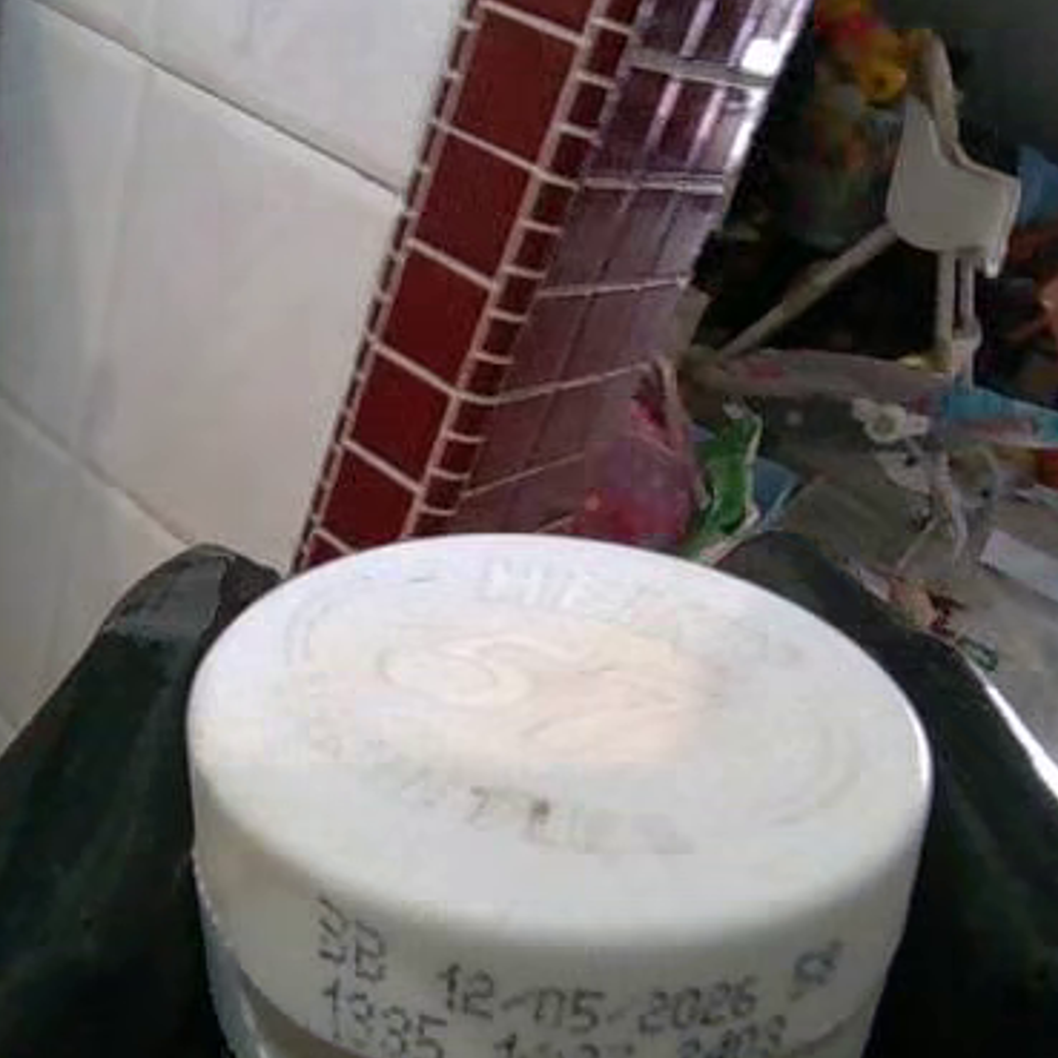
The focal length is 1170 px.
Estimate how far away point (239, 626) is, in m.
0.07
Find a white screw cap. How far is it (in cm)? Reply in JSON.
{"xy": [557, 792], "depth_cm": 5.9}
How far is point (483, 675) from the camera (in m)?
0.07
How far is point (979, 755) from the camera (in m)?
0.07
